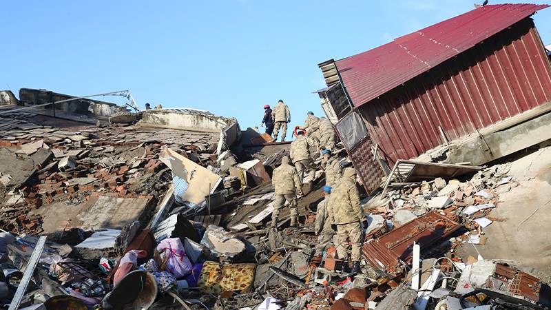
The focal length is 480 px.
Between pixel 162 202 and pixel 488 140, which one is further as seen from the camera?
pixel 162 202

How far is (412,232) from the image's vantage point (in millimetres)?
8156

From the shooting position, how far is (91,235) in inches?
412

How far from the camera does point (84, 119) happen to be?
2155 centimetres

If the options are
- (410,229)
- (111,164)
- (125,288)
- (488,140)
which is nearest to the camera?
(125,288)

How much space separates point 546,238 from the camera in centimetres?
748

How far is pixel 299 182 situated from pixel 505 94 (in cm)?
512

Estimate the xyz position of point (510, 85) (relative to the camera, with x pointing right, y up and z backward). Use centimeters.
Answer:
(531, 157, -1092)

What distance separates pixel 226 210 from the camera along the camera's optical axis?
12062mm

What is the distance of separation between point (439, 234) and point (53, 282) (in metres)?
5.98

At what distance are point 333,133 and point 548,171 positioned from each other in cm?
592

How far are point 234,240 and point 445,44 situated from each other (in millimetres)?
6827

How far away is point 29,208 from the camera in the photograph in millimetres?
13188

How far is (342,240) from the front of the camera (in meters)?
7.95

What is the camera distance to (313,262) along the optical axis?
8.13 metres

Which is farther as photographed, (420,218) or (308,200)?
(308,200)

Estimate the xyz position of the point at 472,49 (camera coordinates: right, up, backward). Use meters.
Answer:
(4.43, 2.36, -10.84)

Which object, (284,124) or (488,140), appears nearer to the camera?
(488,140)

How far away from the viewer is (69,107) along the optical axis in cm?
2266

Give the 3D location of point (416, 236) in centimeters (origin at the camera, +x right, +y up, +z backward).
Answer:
(233, -135, -800)

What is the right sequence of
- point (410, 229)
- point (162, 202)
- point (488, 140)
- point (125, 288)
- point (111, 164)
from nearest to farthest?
point (125, 288), point (410, 229), point (488, 140), point (162, 202), point (111, 164)

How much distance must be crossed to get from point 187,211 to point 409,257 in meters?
6.00

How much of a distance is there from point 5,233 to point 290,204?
220 inches
